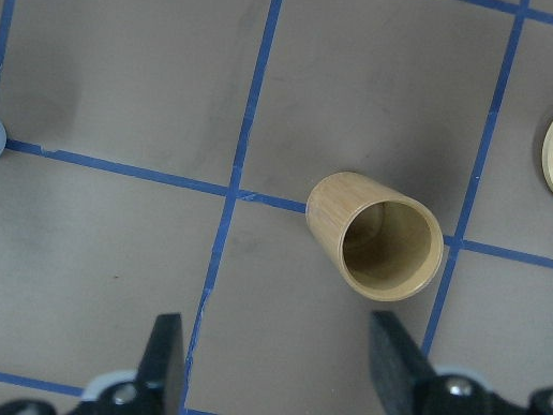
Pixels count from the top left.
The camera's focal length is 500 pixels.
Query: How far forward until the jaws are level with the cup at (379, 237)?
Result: around 315 mm
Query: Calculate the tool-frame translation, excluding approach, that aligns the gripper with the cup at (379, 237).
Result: 121 mm right, 50 mm down
